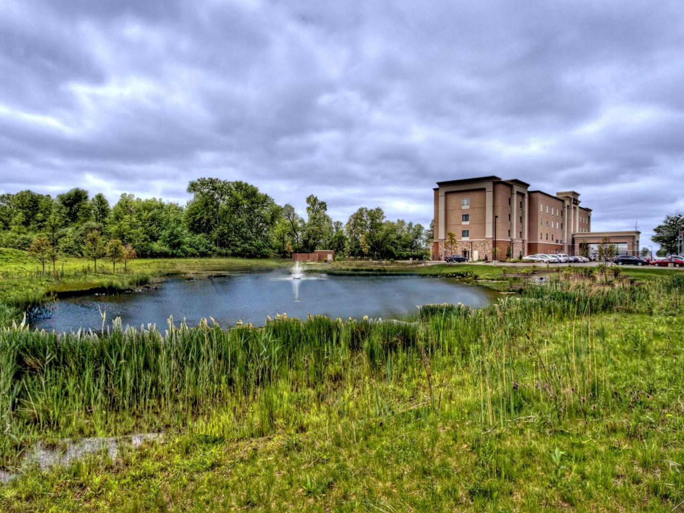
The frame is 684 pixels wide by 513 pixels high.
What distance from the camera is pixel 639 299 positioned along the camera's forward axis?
13.3m

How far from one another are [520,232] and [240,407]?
64.1m

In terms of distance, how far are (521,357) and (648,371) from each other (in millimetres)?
2112

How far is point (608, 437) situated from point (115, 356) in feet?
25.4

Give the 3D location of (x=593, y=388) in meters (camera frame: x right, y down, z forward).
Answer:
(4.14, 2.18, 5.76)

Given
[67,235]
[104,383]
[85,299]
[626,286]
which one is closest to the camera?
[104,383]

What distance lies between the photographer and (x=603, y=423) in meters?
4.49

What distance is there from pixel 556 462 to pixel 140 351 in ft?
23.6

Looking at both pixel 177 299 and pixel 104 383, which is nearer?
pixel 104 383

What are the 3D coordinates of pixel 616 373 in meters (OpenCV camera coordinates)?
(4.89, 2.08, 6.22)

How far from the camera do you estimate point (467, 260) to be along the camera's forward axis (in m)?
53.6

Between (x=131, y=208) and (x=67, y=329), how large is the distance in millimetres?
63484

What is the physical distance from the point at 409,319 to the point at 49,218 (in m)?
65.3

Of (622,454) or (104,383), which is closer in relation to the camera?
(622,454)

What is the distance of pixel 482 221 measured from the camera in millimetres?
55793

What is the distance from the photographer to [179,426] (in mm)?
5368

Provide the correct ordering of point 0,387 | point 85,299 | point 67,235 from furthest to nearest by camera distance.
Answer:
point 67,235 → point 85,299 → point 0,387

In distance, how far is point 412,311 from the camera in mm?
18233

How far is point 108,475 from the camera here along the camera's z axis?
12.8 ft

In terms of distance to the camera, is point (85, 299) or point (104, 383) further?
point (85, 299)

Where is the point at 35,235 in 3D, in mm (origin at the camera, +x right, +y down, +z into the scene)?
(-40648, -2806, 45276)

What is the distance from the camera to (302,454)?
13.9 ft

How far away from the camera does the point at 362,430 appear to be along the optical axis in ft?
15.7
